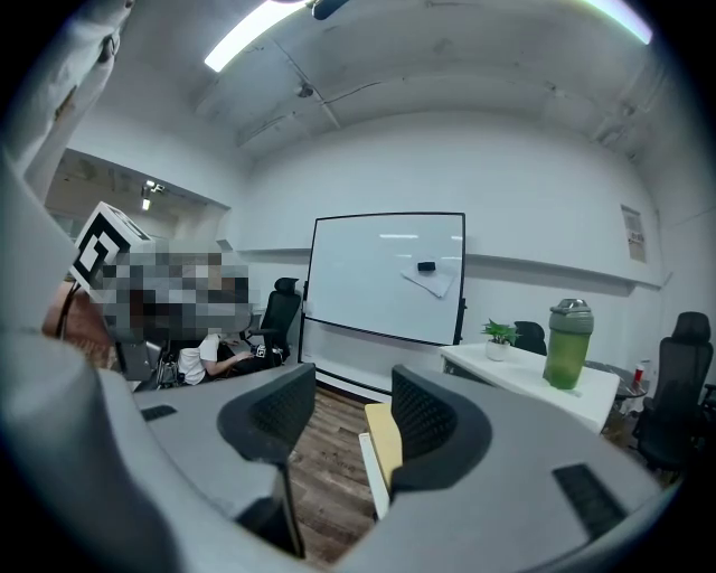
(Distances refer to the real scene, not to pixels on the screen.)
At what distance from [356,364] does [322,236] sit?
4.003ft

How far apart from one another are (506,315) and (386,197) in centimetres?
141.6

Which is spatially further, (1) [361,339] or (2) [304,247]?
(2) [304,247]

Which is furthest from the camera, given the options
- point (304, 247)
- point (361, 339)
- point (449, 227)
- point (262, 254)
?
point (262, 254)

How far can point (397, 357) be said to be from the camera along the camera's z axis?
1.370 meters

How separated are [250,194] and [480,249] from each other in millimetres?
3065

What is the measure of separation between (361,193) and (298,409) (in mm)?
1670

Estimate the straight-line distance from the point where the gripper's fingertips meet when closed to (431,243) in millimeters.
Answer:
1144

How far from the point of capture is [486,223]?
3.519 ft

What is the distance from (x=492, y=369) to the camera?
10.90 inches

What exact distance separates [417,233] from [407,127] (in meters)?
1.299

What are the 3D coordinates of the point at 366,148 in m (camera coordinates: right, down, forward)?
(0.103, -1.392, 1.509)

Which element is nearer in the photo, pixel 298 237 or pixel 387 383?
pixel 387 383

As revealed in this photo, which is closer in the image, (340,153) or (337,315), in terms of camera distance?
(337,315)

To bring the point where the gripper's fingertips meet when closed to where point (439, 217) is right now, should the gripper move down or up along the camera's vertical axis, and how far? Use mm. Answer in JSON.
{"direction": "up", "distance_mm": 493}

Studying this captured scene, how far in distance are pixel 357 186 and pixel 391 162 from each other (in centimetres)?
39.6

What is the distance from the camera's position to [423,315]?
1.067m

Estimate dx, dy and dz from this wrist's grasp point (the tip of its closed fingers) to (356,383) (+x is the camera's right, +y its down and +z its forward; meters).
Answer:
(0.005, 0.773, 1.121)

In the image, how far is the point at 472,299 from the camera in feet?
3.937

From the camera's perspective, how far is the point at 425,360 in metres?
1.280

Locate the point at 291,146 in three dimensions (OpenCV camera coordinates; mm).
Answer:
(-955, -1971, 1995)

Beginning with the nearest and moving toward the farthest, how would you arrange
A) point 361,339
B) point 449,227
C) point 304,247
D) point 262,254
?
point 449,227 < point 361,339 < point 304,247 < point 262,254

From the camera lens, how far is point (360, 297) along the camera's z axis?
49.15 inches

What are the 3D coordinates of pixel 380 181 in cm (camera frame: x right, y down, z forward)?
(22.4, -90.9, 141.9)

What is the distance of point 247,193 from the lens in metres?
2.268

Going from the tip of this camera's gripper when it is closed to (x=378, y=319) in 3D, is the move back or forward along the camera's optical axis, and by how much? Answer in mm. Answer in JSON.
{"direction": "forward", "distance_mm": 1077}

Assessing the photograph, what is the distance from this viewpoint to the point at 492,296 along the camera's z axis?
1140 millimetres
